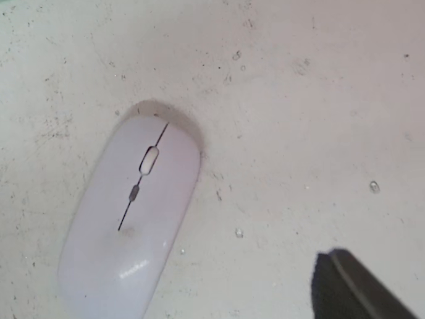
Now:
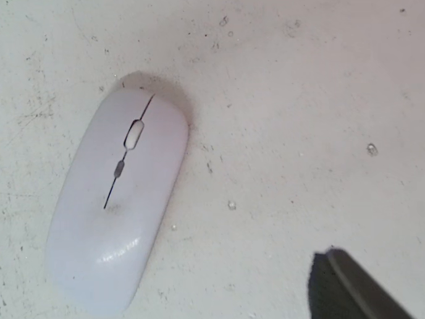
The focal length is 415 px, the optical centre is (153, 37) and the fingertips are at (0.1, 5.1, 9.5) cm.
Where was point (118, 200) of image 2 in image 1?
[132, 223]
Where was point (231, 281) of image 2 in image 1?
[237, 307]
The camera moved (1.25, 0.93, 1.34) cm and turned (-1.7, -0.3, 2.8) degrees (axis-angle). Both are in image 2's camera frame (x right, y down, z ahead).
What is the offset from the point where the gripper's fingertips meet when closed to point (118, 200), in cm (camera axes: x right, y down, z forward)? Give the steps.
Match in image 1: (132, 223)
Lens distortion: small
Corrected for the turn = (132, 223) rotated by (1.7, 0.3, -2.8) degrees = (143, 209)
Shift in x = 143 - 118 = 25 px
Pixels from centre = 143 - 153 = -10 px
Depth = (focal length × move right - pixels from centre × move ahead) / shift = (415 × 1.25 - (-10) × 1.34) / 25 = (518.75 - (-13.4)) / 25 = 532.15 / 25 = 21.3 cm
Right of the camera ≈ -1.8 cm
Down from the camera ≈ 7.8 cm
From the fingertips = (right, down, depth) - fingertips = (-1.8, 7.8, 21.3) - (0.1, 5.1, 9.5) = (-1.9, 2.7, 11.8) cm
Would the fingertips close on that exact spot? no
